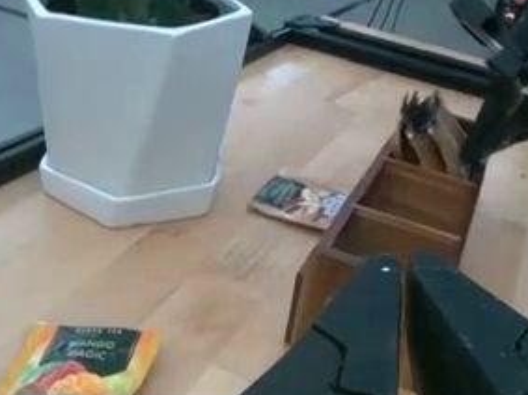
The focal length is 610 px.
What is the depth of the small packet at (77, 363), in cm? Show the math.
Actual span ≈ 6.7 cm
Opposite edges: (11, 364), (151, 362)
Span in pixels = √((151 - 11)² + (364 - 362)²) = 140 px
Distance = focal length · actual span / span in pixels = 610 · 6.7 / 140 = 29.2 cm
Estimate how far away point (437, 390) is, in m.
0.08
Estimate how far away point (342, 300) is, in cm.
8.3
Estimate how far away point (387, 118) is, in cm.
64.5
